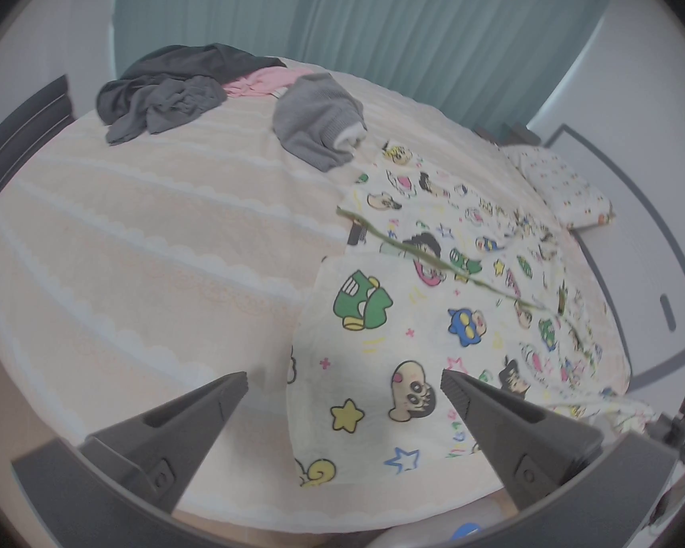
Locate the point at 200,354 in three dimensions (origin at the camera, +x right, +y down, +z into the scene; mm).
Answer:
(-89, 51, 110)

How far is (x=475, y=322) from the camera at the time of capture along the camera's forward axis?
186 mm

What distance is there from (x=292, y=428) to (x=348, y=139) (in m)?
0.32

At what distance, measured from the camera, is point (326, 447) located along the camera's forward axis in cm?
10.4

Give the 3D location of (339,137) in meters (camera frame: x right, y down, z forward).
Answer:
(-0.004, -0.179, 0.241)

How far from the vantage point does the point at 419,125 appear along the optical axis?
529 mm

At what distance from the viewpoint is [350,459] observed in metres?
0.10

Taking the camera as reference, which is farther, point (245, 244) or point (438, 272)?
point (438, 272)

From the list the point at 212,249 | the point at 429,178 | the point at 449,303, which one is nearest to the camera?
the point at 212,249

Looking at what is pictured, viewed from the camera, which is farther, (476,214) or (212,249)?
(476,214)

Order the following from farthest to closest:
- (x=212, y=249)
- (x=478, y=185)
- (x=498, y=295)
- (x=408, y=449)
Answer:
(x=478, y=185) → (x=498, y=295) → (x=212, y=249) → (x=408, y=449)

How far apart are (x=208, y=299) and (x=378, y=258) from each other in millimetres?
138

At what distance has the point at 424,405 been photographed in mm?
131

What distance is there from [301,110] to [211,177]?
14.5 cm

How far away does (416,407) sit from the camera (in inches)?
5.09

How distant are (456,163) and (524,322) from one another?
41.9cm

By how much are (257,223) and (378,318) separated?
135 mm

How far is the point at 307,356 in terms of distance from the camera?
129 millimetres

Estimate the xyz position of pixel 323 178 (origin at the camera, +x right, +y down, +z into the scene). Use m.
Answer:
(-0.024, -0.120, 0.245)

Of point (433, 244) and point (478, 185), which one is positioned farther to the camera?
point (478, 185)

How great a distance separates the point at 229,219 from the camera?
17.2 cm

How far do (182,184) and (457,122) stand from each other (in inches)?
69.64

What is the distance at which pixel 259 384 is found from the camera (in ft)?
0.37
